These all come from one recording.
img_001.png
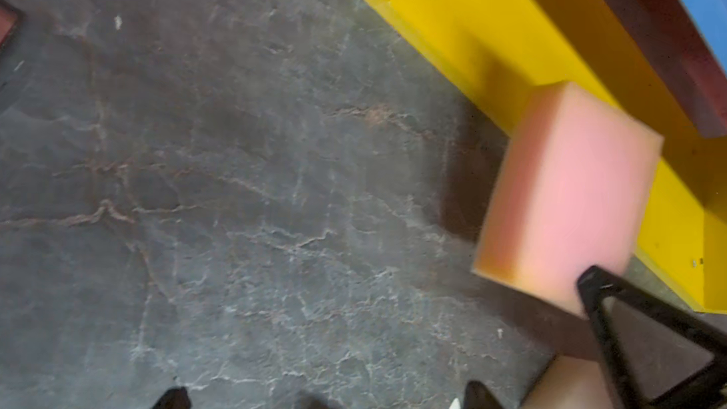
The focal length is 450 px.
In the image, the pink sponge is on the right.
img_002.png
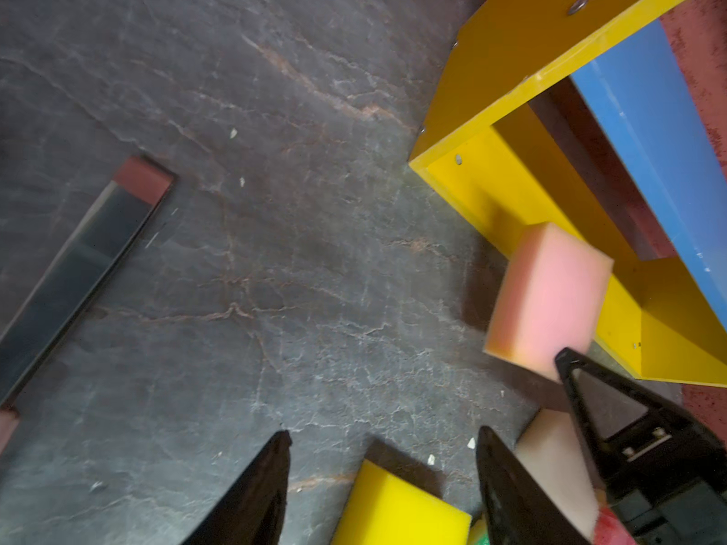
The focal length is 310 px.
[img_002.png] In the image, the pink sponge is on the right.
